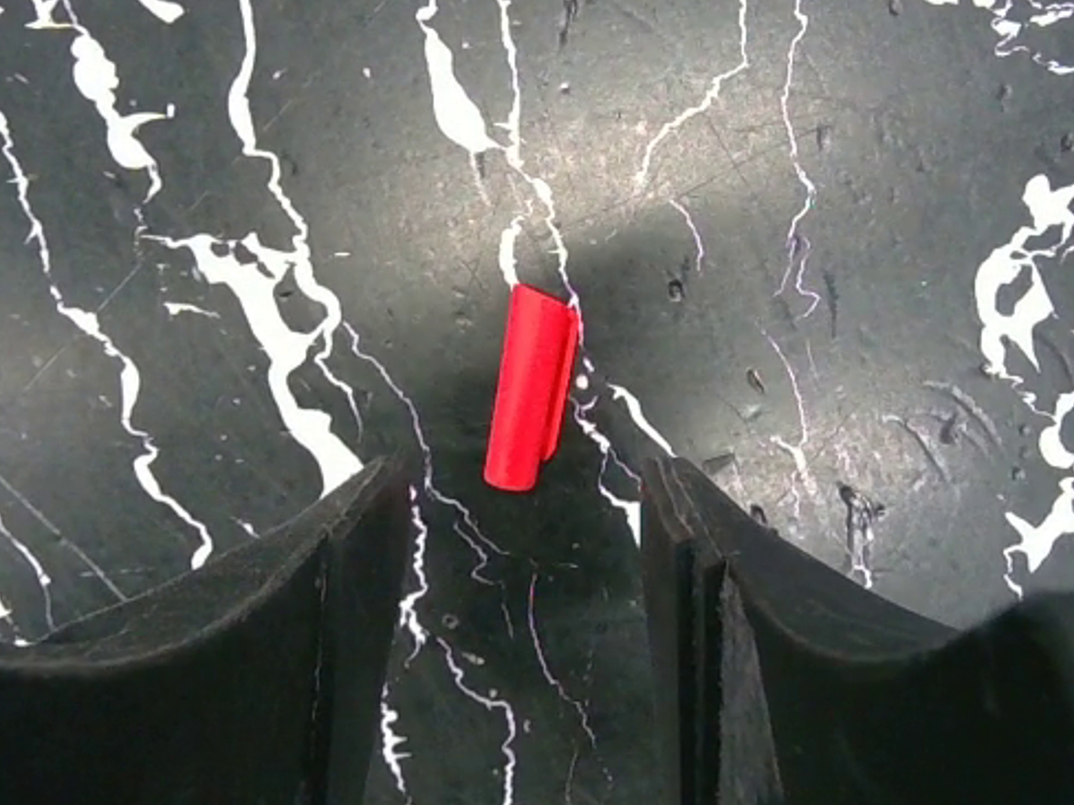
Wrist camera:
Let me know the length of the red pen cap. 1.6in
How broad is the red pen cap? 0.6in
